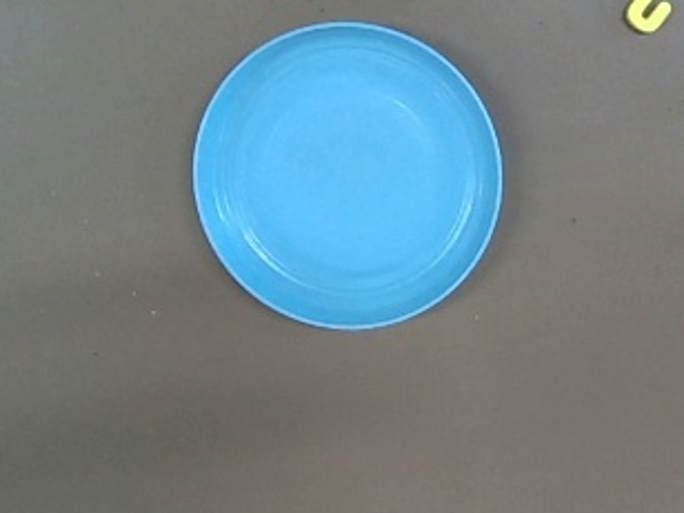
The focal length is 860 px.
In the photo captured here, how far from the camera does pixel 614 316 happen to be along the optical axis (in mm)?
586

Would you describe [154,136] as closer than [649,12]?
No

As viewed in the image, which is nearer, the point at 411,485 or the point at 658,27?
the point at 658,27

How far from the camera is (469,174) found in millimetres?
564

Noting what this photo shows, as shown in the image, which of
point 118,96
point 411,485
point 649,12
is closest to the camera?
point 649,12

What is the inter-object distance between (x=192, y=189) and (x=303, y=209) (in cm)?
7.6

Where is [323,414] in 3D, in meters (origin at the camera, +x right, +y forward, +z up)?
(-0.012, 0.617, -0.112)

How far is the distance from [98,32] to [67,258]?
0.153 metres

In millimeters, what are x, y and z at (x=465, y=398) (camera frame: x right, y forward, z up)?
(88, 606, -101)

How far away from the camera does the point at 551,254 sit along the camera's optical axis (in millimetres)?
581

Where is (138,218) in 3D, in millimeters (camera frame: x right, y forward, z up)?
(-135, 598, 25)

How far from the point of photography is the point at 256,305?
0.604 metres

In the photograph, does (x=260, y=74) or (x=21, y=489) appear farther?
(x=21, y=489)

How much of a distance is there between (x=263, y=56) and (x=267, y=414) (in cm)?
24.8

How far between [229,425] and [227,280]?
0.346 ft

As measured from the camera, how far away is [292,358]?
61.0 centimetres

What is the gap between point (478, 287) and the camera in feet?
1.933

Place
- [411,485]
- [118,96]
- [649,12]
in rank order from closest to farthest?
[649,12]
[118,96]
[411,485]

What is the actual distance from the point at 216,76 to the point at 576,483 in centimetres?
38.1

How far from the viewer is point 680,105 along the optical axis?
1.816 feet

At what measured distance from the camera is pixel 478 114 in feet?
1.790

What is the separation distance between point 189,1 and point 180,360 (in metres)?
0.242

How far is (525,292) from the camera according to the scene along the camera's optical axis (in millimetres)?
587
